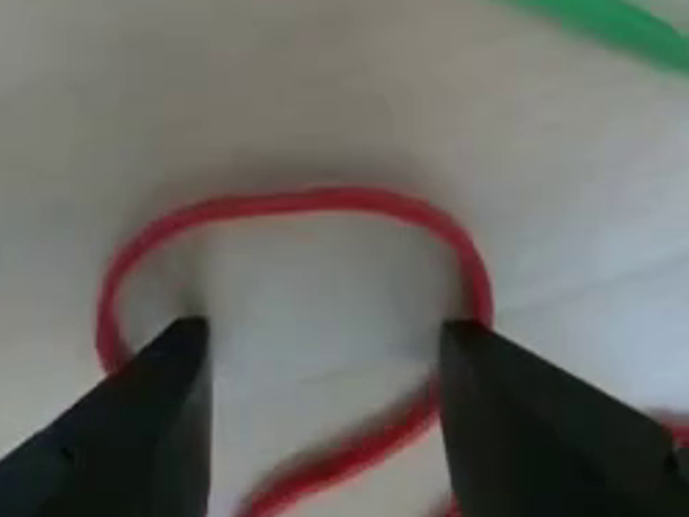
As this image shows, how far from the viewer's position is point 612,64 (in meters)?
0.095

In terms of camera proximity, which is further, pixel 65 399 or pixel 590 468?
pixel 65 399

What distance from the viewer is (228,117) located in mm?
91

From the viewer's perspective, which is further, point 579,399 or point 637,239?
point 637,239

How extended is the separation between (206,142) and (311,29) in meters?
0.016

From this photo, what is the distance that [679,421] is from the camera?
4.80 inches

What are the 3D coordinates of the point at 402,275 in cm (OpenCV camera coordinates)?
(0.6, 0.2, 10.4)

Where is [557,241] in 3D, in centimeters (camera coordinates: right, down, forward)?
(2.3, -0.2, 10.5)

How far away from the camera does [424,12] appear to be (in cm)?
8.9

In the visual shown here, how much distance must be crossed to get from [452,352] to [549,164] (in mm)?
23

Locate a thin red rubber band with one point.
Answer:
[291, 250]

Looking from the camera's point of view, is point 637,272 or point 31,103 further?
point 637,272

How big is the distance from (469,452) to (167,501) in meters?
0.036

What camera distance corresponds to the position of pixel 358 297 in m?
0.104

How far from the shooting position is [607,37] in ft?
0.306

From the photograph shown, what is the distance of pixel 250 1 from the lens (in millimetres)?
86

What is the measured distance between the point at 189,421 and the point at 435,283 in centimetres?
3.5

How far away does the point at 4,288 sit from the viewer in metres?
0.097
